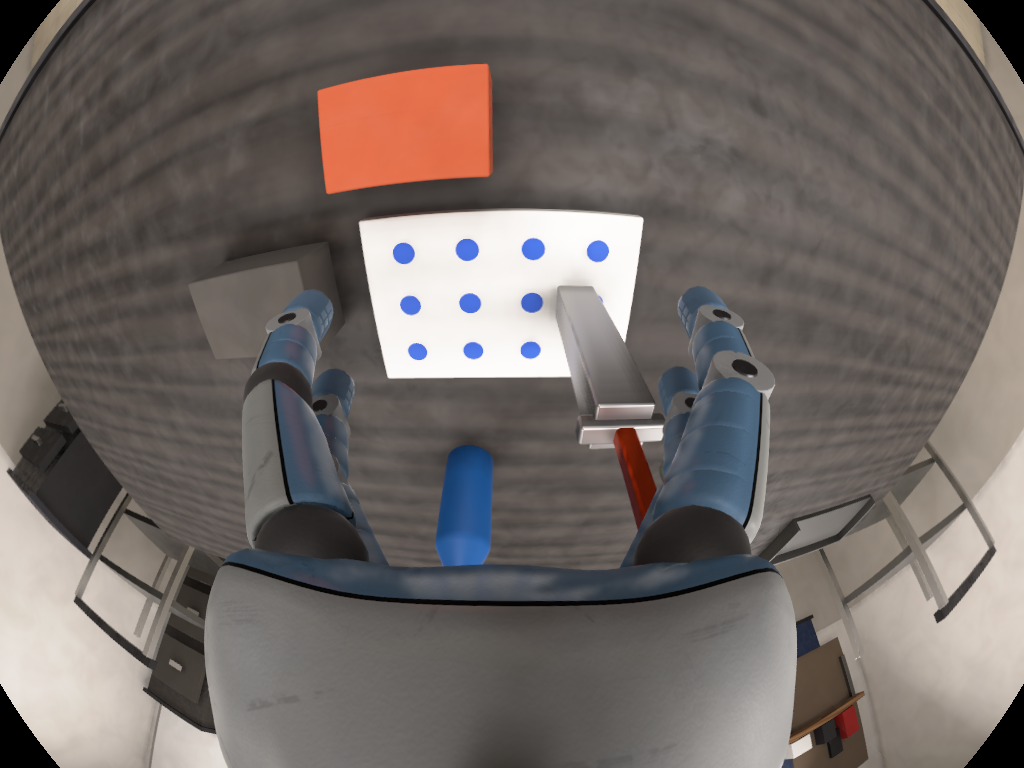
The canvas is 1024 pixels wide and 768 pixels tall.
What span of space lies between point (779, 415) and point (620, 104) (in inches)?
16.33

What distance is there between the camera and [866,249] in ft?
0.789

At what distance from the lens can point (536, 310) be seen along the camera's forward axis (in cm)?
28.7

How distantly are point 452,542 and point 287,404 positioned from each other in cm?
27.3

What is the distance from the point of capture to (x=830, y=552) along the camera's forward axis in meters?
2.256

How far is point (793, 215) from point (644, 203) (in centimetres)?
16.0

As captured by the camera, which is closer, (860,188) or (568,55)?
(568,55)

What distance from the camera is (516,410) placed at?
0.368 m

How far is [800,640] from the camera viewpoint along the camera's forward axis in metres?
1.785

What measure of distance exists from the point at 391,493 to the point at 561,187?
0.420 metres

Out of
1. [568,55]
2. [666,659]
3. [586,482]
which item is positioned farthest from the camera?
[586,482]

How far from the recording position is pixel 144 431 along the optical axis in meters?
0.403

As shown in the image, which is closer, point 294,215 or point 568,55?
point 568,55

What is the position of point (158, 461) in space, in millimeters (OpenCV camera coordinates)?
(-707, 155, 452)

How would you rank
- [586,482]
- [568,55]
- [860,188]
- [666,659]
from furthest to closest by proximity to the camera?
1. [586,482]
2. [860,188]
3. [568,55]
4. [666,659]

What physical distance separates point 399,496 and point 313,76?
486 millimetres

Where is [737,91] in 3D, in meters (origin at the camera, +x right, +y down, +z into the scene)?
(0.181, -0.235, 0.177)

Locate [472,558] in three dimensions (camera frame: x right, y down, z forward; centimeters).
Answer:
(-3.6, 15.7, 29.4)

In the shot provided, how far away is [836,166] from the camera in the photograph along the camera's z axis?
196mm

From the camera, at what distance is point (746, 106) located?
18.3 cm

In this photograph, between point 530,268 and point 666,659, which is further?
point 530,268

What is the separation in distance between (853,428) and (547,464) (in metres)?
0.544

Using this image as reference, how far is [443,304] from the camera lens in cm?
28.4
